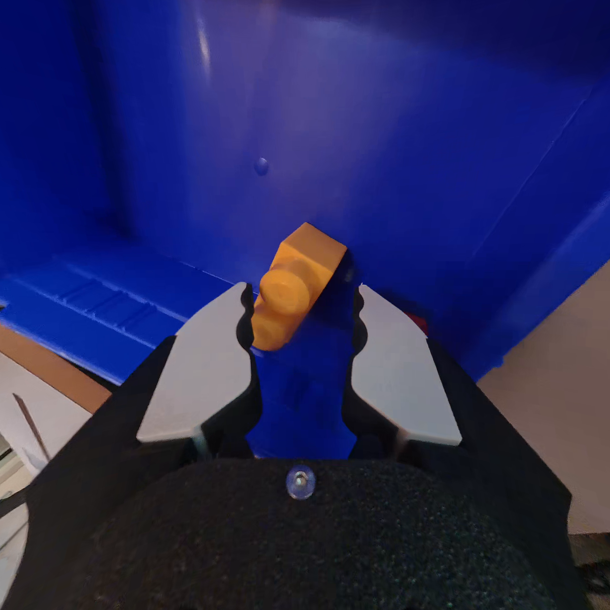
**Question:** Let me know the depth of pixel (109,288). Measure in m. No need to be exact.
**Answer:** 0.18 meters

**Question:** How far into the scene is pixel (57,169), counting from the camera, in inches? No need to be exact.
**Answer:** 7 inches

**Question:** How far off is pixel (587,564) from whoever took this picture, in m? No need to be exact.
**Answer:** 1.24 meters

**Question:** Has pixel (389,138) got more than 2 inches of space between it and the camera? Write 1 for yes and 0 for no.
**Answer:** 1

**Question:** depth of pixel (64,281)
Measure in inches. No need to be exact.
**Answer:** 7 inches

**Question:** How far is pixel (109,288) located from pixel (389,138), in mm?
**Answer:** 200 millimeters

